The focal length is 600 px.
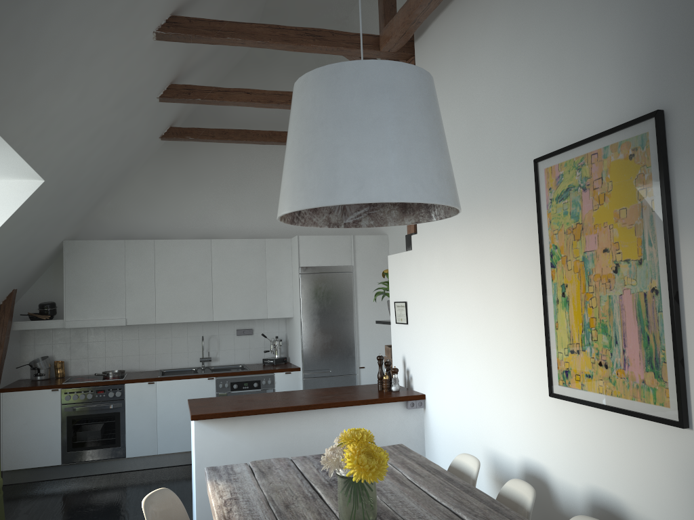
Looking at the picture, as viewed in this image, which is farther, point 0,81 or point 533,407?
point 533,407

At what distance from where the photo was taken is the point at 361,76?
2043 mm

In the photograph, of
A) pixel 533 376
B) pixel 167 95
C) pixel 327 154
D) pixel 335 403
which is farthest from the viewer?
pixel 167 95

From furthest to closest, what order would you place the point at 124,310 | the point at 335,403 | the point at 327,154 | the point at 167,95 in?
the point at 124,310 → the point at 167,95 → the point at 335,403 → the point at 327,154

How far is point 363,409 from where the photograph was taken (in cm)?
435

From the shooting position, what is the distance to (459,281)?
3887 mm

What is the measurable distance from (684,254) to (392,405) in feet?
8.64

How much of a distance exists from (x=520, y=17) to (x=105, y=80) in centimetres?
263

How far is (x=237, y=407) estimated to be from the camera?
4175 millimetres

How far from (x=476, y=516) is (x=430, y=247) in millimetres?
2268

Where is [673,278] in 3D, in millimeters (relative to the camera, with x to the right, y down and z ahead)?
(1202, 69, 2214)

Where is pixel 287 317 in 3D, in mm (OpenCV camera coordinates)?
(-711, 695, 7209)

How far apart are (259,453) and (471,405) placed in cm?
148

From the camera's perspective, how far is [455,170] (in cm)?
392

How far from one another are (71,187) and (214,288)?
200cm

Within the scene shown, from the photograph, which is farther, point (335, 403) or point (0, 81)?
point (335, 403)

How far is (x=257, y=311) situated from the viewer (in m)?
6.74

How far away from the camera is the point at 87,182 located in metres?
5.41

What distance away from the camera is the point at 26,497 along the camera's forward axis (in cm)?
530

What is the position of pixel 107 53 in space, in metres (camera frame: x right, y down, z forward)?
(-1.45, -1.26, 3.65)

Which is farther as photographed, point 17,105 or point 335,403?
point 335,403

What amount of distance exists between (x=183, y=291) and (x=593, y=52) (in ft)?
16.4

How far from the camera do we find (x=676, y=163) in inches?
87.3
